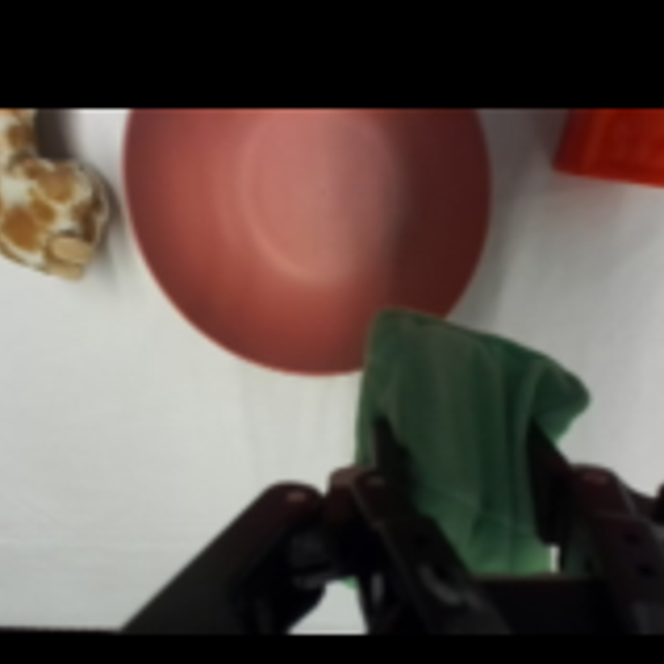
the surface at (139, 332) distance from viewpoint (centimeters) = 35.7
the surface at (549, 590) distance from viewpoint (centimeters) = 7.8
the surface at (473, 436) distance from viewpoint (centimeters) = 13.5
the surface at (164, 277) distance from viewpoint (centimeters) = 27.8
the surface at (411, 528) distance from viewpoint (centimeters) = 8.8
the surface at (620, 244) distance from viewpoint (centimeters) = 27.7
